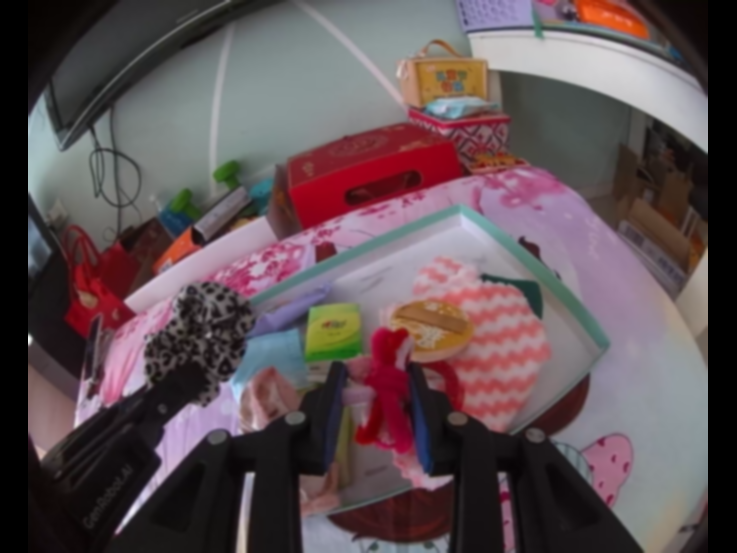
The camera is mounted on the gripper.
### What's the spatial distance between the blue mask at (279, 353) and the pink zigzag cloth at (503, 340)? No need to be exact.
18 cm

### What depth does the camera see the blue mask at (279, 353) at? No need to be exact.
21 cm

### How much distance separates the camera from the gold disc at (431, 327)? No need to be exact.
15 cm

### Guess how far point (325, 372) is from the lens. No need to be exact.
20 cm

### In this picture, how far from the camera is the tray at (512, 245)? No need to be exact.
24 cm

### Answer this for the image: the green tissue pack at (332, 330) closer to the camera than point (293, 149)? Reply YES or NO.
YES

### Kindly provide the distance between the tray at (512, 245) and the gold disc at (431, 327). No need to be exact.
16 cm

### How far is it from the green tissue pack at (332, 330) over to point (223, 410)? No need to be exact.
15 cm

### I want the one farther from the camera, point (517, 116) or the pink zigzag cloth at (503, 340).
point (517, 116)

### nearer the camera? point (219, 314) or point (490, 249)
point (219, 314)

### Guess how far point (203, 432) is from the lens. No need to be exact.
21 cm

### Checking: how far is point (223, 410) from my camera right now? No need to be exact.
23 cm

